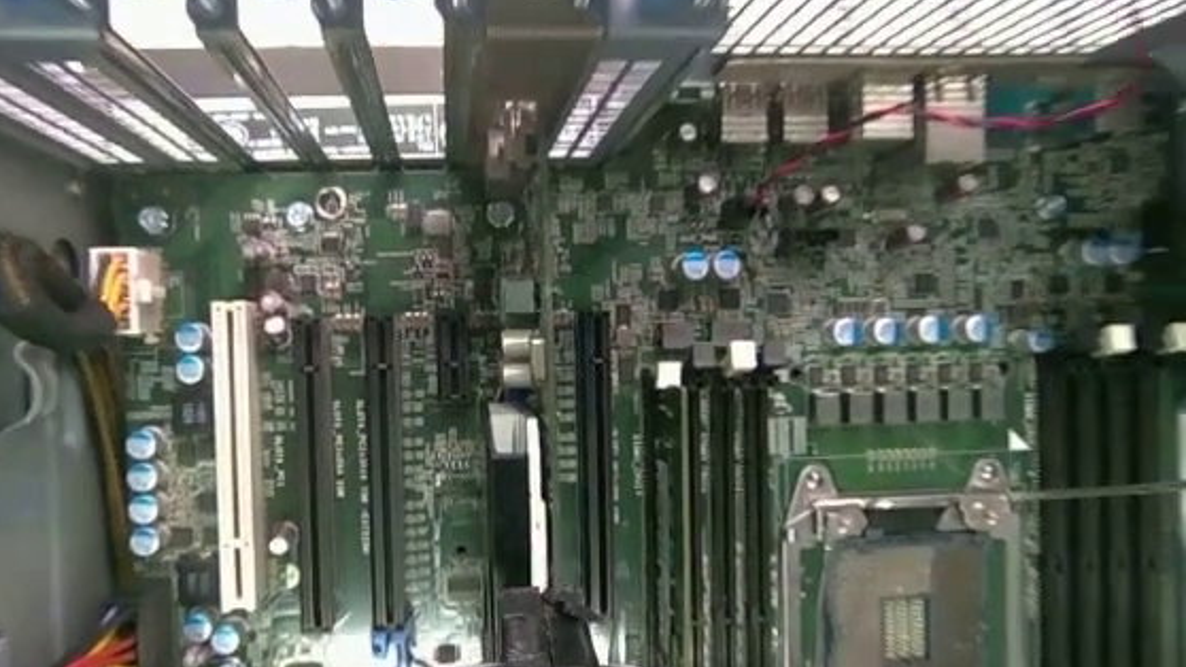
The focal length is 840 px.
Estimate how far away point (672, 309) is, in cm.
25.0
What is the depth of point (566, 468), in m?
0.25
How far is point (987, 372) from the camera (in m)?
0.26
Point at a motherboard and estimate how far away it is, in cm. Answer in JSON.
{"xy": [706, 387], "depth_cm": 24.3}
